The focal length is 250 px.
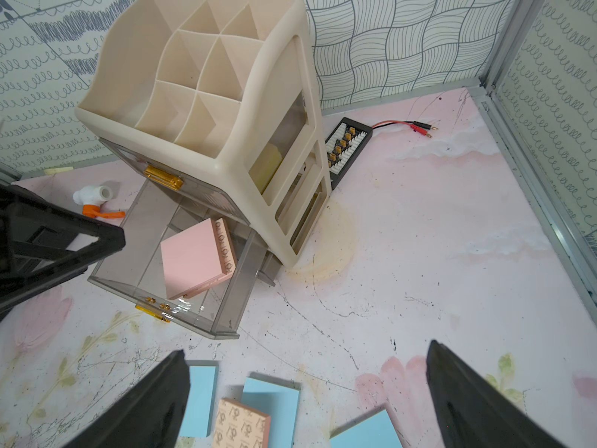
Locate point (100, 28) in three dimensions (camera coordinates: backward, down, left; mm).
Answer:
(-417, -301, 326)

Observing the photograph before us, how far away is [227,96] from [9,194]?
17.2 centimetres

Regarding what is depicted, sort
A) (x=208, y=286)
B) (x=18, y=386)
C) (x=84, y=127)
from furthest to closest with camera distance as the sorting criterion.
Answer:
(x=84, y=127) > (x=18, y=386) > (x=208, y=286)

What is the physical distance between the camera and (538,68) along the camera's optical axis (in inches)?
16.47

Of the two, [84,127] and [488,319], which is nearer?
[488,319]

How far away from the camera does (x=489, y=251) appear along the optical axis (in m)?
0.363

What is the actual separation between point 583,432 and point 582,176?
0.326m

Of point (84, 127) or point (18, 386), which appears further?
point (84, 127)

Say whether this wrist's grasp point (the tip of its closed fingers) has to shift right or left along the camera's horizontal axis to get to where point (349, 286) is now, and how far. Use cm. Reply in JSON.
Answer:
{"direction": "right", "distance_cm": 7.6}

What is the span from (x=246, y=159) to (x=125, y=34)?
0.205 metres

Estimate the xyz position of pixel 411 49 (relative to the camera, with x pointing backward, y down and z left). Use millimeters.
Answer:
(-471, -312, -219)

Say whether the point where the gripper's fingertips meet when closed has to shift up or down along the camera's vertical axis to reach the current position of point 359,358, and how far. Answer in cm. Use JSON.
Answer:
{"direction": "down", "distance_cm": 12.1}

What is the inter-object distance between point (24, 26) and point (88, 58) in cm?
8.1

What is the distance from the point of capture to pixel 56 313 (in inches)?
18.41

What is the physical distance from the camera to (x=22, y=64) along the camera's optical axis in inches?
18.04

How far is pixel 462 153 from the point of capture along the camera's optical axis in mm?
438

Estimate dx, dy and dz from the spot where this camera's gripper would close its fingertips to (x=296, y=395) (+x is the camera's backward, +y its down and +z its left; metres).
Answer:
(-0.234, 0.159, 0.005)

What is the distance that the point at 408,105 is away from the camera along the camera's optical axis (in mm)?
508

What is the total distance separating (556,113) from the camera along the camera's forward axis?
399 mm

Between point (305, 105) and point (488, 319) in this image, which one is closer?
point (305, 105)

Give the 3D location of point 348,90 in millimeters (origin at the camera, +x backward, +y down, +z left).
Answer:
(-536, -269, -110)

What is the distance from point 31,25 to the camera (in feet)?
1.341

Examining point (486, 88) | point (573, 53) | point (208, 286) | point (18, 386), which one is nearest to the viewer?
point (208, 286)

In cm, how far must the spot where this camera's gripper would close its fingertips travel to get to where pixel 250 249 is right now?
19.4

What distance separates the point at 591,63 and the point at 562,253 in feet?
0.823

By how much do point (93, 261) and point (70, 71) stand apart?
50.1 centimetres

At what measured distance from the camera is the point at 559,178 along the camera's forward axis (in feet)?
1.358
